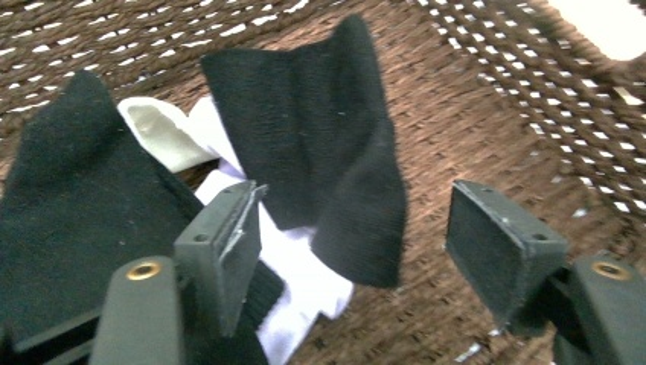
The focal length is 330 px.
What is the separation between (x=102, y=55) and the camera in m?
0.193

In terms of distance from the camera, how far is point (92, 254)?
11.4 cm

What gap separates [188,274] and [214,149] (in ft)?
0.397

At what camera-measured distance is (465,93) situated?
22.7 centimetres

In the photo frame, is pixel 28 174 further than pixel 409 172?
No

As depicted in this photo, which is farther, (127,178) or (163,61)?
(163,61)

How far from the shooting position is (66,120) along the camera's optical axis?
0.365 ft

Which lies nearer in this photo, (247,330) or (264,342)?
(247,330)

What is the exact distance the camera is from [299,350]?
0.548ft

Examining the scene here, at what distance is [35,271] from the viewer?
0.110 meters

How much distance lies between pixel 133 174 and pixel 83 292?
1.68 inches

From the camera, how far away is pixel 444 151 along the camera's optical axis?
0.691ft

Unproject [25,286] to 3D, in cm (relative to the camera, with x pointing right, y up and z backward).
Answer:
(-9.9, -3.5, -10.9)

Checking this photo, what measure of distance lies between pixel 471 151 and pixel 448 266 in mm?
77

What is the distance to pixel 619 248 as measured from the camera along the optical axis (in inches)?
7.59

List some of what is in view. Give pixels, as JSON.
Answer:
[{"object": "black sock", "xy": [335, 160]}]

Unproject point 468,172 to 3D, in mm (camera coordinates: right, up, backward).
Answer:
(92, 6, -206)

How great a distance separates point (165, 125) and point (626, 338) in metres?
0.166
